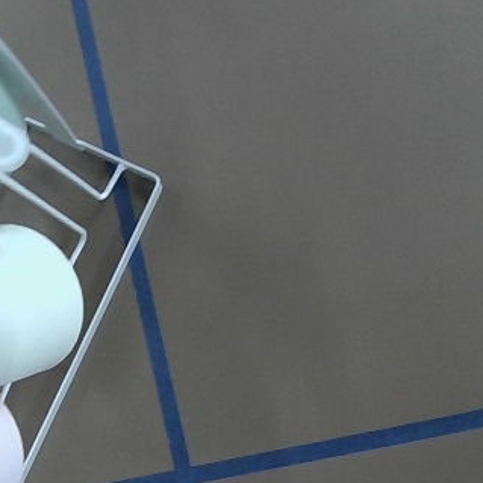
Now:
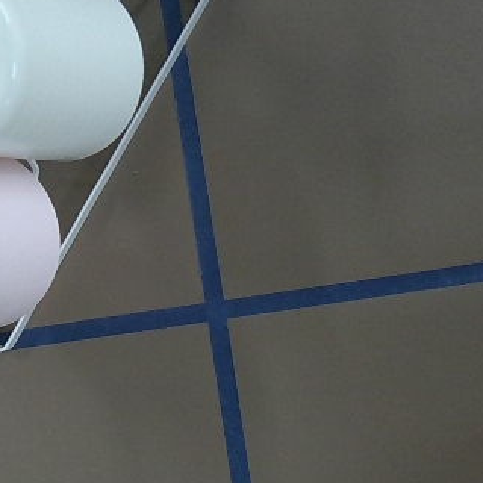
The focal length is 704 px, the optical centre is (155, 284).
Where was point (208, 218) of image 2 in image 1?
[171, 392]
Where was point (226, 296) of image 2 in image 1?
[192, 462]
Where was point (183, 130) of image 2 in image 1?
[145, 315]
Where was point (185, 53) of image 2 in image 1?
[139, 248]
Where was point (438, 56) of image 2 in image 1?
[367, 232]
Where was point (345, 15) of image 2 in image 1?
[281, 202]
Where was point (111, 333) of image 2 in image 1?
out of view
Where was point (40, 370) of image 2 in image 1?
out of view
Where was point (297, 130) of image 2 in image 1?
[245, 308]
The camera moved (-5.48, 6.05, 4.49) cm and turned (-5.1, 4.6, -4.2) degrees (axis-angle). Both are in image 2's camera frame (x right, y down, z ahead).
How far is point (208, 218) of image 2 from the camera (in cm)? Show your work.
In image 1: (171, 392)
Lens distortion: small
With the camera's turn undone = (171, 392) rotated by (5.1, -4.6, 4.2) degrees = (109, 328)
Shift in y = 328 − 218 = 110 px
Pixels from centre = 328 − 284 = 44 px
Depth = (focal length × move down − pixels from centre × move ahead) / shift = (704 × 6.05 − 44 × 4.49) / 110 = (4259.2 − 197.56) / 110 = 4061.64 / 110 = 36.9 cm
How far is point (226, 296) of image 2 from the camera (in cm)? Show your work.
In image 1: (192, 462)
Lens distortion: small
With the camera's turn undone = (192, 462) rotated by (5.1, -4.6, 4.2) degrees = (125, 397)
Shift in x = 125 − 226 = -101 px
Pixels from centre = 125 − 155 = -30 px
Depth = (focal length × move right − pixels from centre × move ahead) / shift = (704 × (-5.48) − (-30) × 4.49) / (-101) = (-3857.92 − (-134.7)) / (-101) = -3723.22 / (-101) = 36.9 cm
